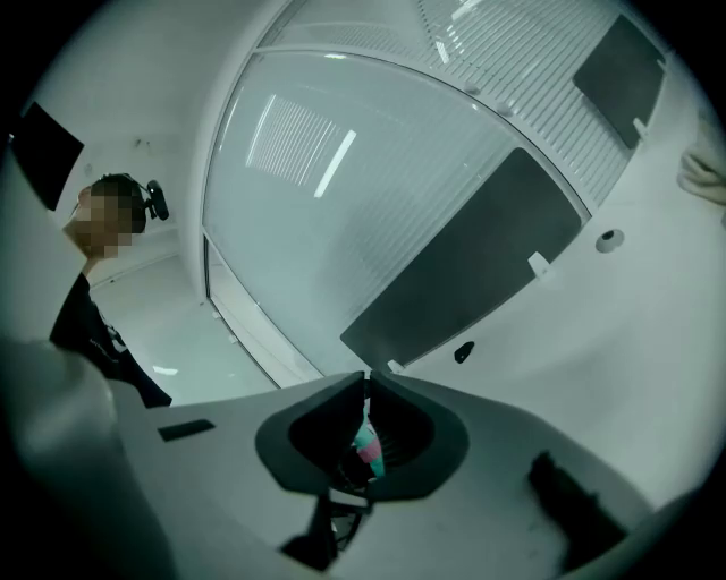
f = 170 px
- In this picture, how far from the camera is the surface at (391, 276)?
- It's about 51.6 centimeters away.
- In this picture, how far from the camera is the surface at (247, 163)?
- It's about 58.7 centimeters away.
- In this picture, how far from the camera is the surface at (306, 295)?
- It's about 70.0 centimeters away.
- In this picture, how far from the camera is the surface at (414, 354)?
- It's about 53.1 centimeters away.
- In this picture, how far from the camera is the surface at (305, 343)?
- It's about 83.1 centimeters away.
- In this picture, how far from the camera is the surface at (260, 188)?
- It's about 60.6 centimeters away.
